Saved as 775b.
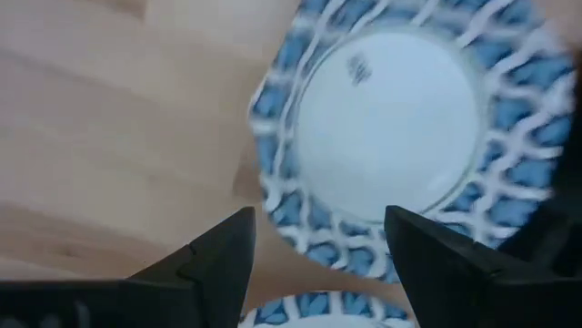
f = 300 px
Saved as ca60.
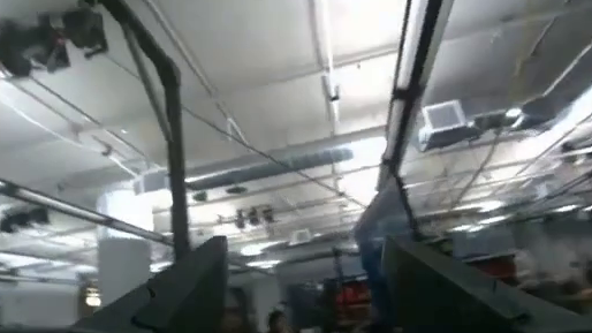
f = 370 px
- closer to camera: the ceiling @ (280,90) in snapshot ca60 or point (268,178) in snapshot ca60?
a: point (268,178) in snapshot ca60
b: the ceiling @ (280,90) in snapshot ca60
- b
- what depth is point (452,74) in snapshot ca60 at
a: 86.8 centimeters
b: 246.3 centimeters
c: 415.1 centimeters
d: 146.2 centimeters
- b
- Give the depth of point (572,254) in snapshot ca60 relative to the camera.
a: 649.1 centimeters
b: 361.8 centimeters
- b
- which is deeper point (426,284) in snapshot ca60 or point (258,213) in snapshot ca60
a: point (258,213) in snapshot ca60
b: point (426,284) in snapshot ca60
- a
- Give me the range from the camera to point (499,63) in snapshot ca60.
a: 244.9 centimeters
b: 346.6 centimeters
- a
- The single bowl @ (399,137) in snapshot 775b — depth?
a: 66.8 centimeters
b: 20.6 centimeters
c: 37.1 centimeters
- b
